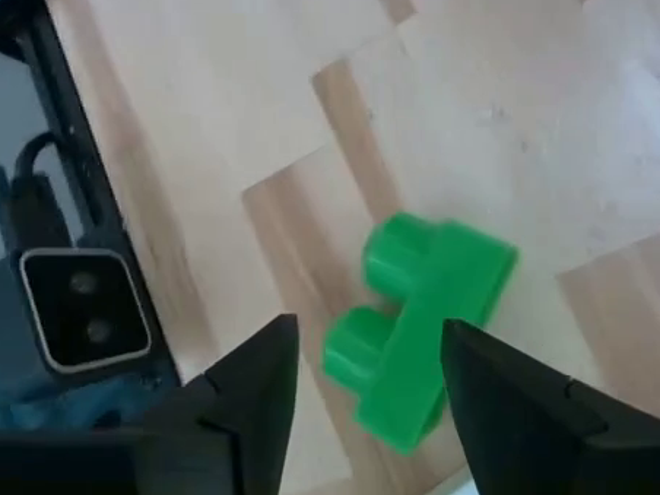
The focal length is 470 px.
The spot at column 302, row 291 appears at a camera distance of 7 in.
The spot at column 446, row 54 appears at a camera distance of 6 in.
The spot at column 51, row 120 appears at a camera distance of 9 in.
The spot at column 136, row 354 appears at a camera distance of 7 in.
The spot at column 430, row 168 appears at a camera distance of 6 in.
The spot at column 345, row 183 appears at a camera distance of 7 in.
